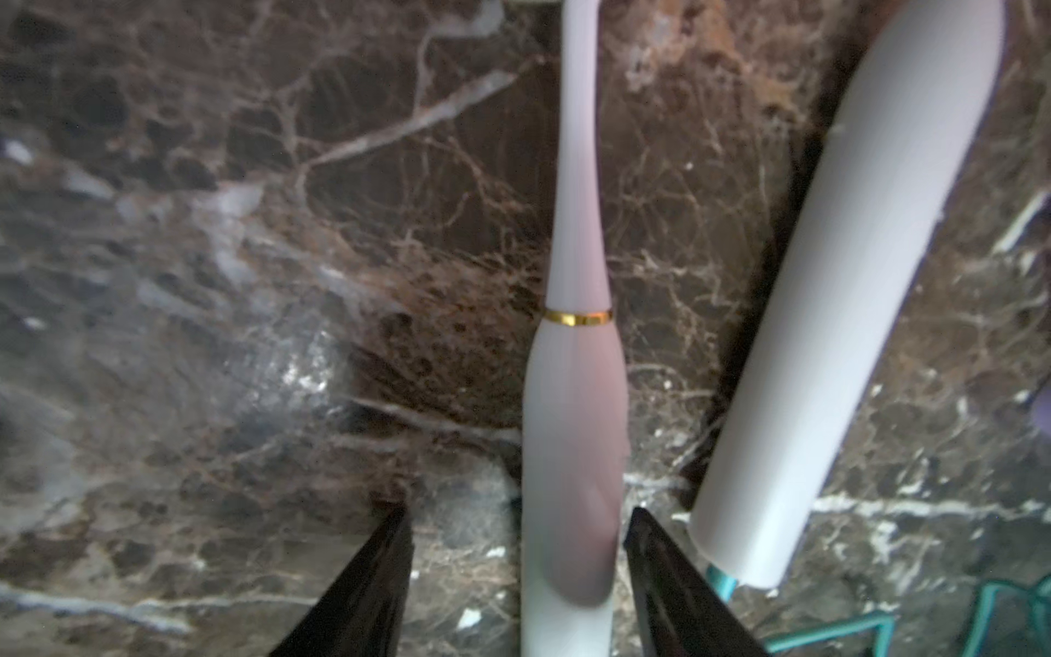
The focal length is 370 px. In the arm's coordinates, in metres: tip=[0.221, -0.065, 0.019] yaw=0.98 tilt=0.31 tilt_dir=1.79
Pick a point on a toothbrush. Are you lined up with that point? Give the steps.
Toothbrush: pixel (582, 559)
Spot straight below the gripper: (516, 527)
Offset right in the image ≈ 0.012 m
Offset up in the image ≈ 0.003 m
Image right, in the arm's axes = (cos(yaw), sin(yaw)) = (cos(0.98), sin(0.98)) = (0.557, 0.830)
Image up, in the arm's axes = (-sin(yaw), cos(yaw)) = (-0.830, 0.557)
Move = offset right · image right + offset up · image up = 0.012 · (0.557, 0.830) + 0.003 · (-0.830, 0.557) = (0.004, 0.012) m
Goal = tip + move = (0.221, -0.065) + (0.004, 0.012) = (0.225, -0.053) m
Distance to move = √(0.004² + 0.012²) = 0.013 m
Lined up (within 0.02 m)? 0.013 < 0.02, so yes
